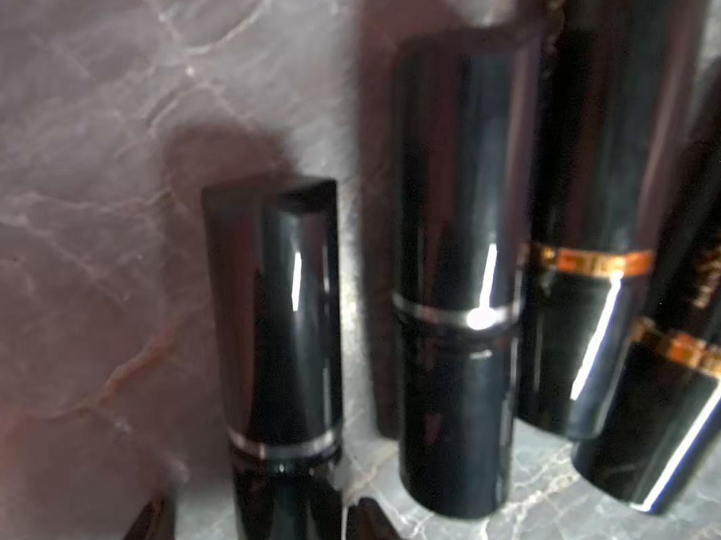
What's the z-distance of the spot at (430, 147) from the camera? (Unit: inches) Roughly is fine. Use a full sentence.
Looking through the camera, the spot at (430, 147) is about 3 inches away.
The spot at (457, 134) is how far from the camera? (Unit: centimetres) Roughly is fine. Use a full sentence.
The camera is separated from the spot at (457, 134) by 7 centimetres.
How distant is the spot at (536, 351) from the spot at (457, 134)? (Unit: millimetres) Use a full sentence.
The distance separating the spot at (457, 134) and the spot at (536, 351) is roughly 40 millimetres.
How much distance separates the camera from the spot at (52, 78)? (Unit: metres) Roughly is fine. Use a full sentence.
The spot at (52, 78) lies at roughly 0.06 metres from the camera.
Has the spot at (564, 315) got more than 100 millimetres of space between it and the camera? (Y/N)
N
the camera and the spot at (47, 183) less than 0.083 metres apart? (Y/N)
Y
